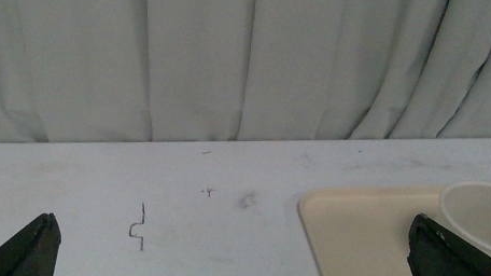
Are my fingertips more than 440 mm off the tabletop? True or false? false
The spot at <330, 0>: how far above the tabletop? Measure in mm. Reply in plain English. It's 208 mm up.
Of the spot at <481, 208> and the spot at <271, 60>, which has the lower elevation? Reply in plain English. It's the spot at <481, 208>.
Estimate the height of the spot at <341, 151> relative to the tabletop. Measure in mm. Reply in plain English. Its height is 0 mm.
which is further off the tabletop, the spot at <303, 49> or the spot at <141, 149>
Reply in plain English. The spot at <303, 49> is higher.
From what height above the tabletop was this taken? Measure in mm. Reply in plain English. It's 323 mm up.
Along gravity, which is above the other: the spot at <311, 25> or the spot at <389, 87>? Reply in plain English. It's the spot at <311, 25>.
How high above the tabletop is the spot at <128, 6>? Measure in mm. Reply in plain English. Its height is 202 mm.
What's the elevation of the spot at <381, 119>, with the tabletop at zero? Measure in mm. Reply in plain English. It's 38 mm up.
